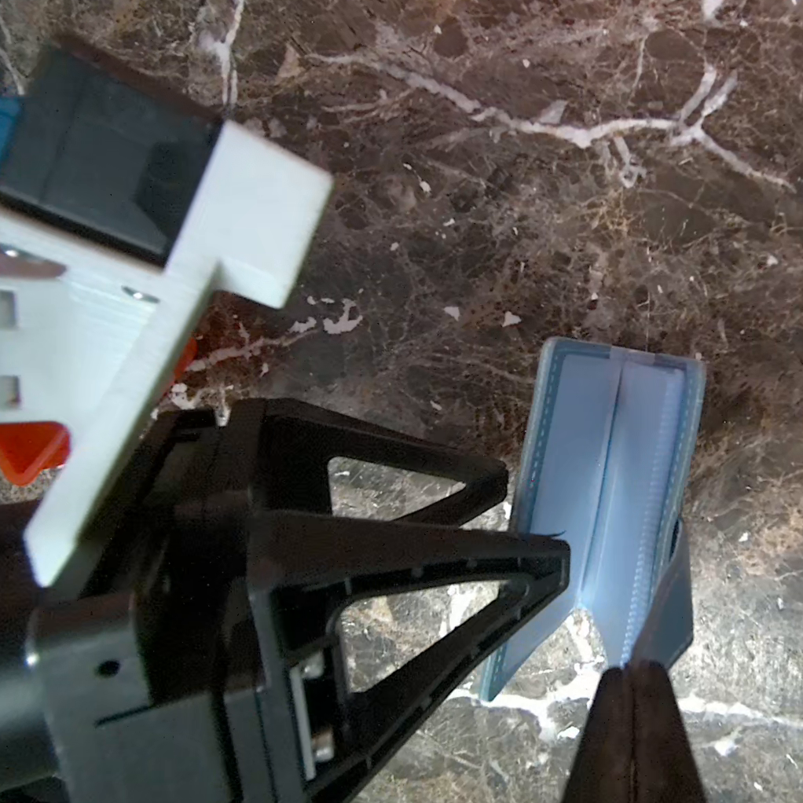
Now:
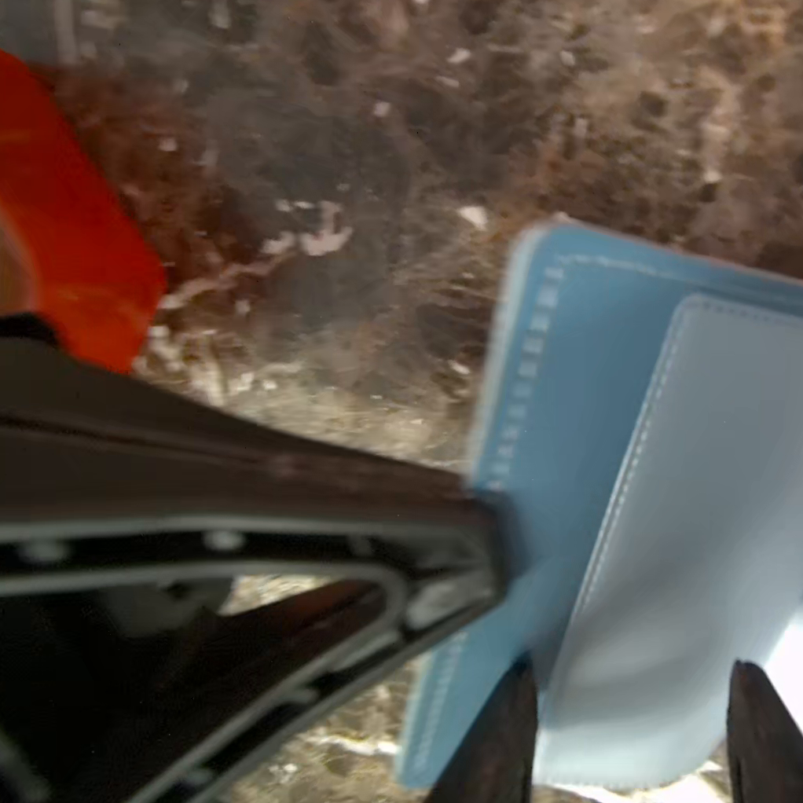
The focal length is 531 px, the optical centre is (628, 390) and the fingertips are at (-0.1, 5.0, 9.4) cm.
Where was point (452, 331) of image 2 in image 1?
[432, 382]
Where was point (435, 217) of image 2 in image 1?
[426, 312]
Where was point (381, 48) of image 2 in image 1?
[397, 212]
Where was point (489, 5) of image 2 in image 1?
[469, 198]
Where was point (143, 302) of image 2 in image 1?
[175, 365]
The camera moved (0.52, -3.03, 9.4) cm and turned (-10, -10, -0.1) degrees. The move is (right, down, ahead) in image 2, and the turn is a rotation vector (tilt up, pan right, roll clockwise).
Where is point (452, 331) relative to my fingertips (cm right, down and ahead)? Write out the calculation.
In image 1: (432, 382)
Lens distortion: small
With the camera's turn undone = (432, 382) rotated by (10, 10, 0.1) degrees = (530, 290)
Disparity in x = 530 - 452 = 78 px
Pixels from centre = 530 - 628 = -98 px
Depth = (focal length * move right - pixels from centre * move ahead) / disparity = (531 * 0.52 - (-98) * 9.4) / 78 = (276.12 - (-921.2)) / 78 = 1197.32 / 78 = 15.4 cm
Right of the camera = (x - centre x) * depth / focal length = (452 - 628) * 15.4 / 531 = -5.1 cm
Down from the camera = (y - centre y) * depth / focal length = (331 - 390) * 15.4 / 531 = -1.7 cm
From the fingertips = (right, down, depth) - fingertips = (-5.1, -1.7, 15.4) - (-0.1, 5.0, 9.4) = (-5.0, -6.7, 6.0) cm
Would the fingertips close on that exact spot? no
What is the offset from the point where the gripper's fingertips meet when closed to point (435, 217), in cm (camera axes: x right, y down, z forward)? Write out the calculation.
In image 1: (426, 312)
Lens distortion: small
With the camera's turn undone = (426, 312) rotated by (10, 10, 0.1) degrees = (521, 220)
Disparity in x = 521 - 435 = 86 px
Pixels from centre = 521 - 628 = -107 px
Depth = (focal length * move right - pixels from centre * move ahead) / disparity = (531 * 0.52 - (-107) * 9.4) / 86 = (276.12 - (-1005.8)) / 86 = 1281.92 / 86 = 14.9 cm
Right of the camera ≈ -5.4 cm
Down from the camera ≈ -4.6 cm
From the fingertips = (right, down, depth) - fingertips = (-5.4, -4.6, 14.9) - (-0.1, 5.0, 9.4) = (-5.3, -9.6, 5.5) cm
Would the fingertips close on that exact spot? no
